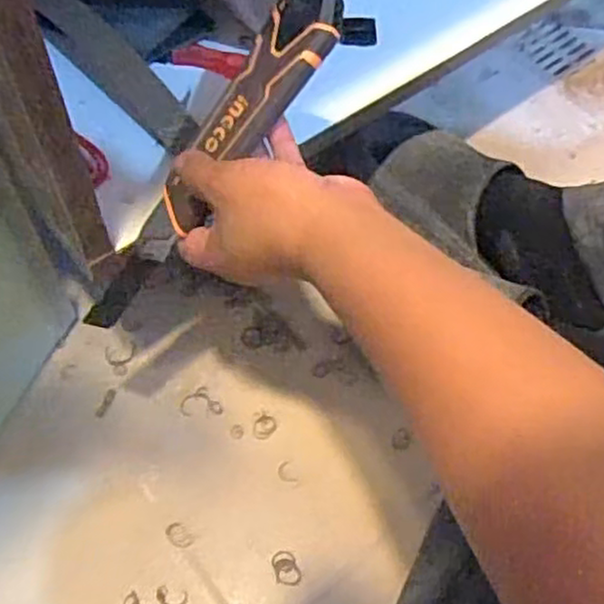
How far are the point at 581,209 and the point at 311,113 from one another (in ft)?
0.763

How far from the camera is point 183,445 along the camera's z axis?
0.585m

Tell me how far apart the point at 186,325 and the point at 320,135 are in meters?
0.206

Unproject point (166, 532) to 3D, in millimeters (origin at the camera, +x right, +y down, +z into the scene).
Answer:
(-101, 172, 551)

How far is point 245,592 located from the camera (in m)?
0.531

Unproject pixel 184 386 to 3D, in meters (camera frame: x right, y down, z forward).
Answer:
(-0.098, 0.070, 0.611)

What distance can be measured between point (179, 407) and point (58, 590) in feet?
0.515

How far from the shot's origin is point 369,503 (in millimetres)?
569

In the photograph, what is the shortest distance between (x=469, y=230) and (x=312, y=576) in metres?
0.310

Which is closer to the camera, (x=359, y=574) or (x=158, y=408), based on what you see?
(x=359, y=574)

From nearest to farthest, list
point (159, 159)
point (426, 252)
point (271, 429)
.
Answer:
point (426, 252)
point (159, 159)
point (271, 429)

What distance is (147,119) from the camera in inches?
21.11

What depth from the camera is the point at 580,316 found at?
598mm

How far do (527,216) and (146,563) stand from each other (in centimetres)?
40.8

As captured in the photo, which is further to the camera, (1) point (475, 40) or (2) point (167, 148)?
(1) point (475, 40)

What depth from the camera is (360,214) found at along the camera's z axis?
377 millimetres

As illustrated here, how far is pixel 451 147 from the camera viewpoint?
647 millimetres

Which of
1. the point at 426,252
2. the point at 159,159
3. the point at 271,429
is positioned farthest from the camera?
the point at 271,429

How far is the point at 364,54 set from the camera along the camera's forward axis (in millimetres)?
588

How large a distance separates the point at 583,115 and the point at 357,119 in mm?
364

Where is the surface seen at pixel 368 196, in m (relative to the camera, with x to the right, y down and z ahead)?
(0.035, -0.056, 0.388)

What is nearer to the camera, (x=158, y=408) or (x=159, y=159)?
(x=159, y=159)

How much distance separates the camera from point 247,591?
1.743 feet
